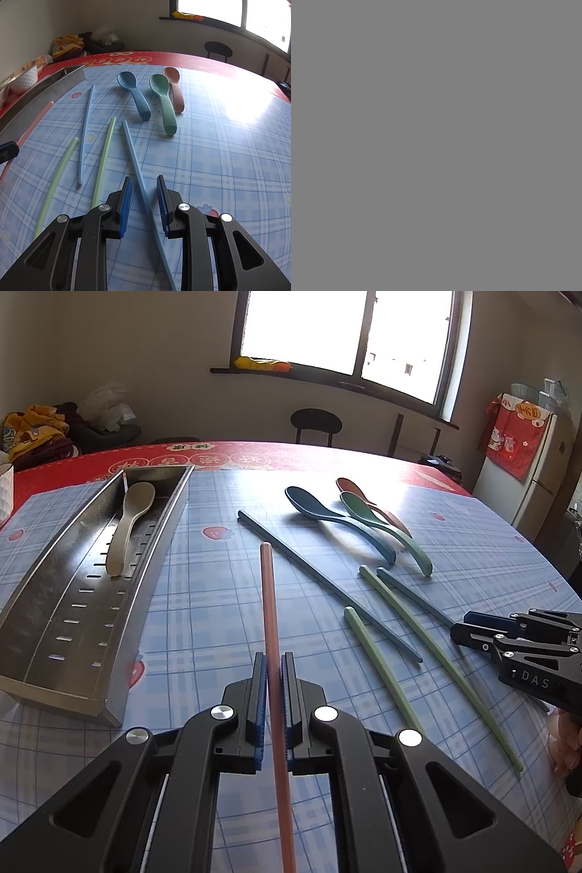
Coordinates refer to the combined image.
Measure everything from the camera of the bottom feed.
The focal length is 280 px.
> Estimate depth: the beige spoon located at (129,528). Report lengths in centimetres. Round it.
Estimated at 21 cm.
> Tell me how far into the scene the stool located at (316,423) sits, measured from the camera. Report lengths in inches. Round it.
Looks like 45 in.
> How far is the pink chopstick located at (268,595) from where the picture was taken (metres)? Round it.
0.14 m from the camera.
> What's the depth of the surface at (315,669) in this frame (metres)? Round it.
Roughly 0.16 m from the viewpoint.
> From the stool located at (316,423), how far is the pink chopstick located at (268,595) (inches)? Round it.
About 50 in.
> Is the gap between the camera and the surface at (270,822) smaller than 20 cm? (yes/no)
yes
